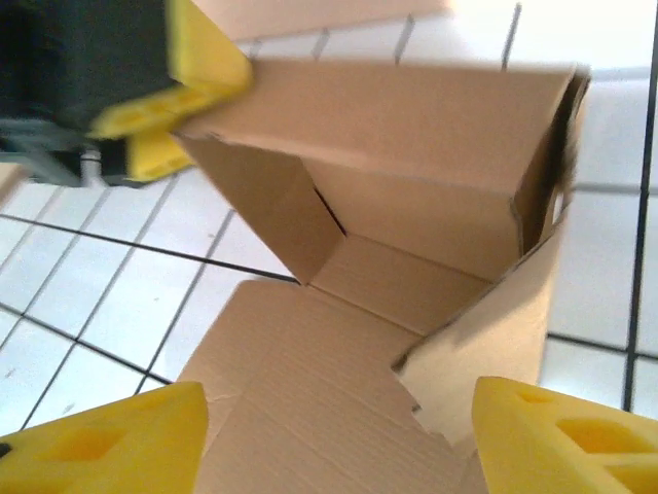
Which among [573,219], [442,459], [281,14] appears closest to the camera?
[442,459]

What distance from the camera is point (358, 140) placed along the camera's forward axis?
0.419 ft

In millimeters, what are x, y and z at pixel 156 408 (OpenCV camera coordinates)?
(-33, 30, 76)

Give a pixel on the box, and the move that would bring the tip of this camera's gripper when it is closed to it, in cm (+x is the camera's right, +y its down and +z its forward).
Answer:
(411, 206), offset (4.2, -5.8, 12.5)

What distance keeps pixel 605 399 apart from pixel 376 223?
15.4 centimetres

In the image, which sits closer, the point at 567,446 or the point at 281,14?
the point at 567,446

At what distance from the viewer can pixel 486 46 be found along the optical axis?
34.7 cm

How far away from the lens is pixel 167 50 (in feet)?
0.46

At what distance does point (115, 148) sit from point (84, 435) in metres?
0.16

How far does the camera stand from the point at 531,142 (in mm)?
103

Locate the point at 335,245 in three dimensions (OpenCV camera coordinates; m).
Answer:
(0.005, -0.004, 0.301)

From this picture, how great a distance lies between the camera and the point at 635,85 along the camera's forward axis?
27.4 centimetres

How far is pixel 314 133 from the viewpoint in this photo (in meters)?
0.14

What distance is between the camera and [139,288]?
364 millimetres

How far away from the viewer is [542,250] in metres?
0.10

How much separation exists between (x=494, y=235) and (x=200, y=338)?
0.731 ft

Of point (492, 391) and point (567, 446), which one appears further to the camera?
point (492, 391)

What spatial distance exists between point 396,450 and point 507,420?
0.16 meters
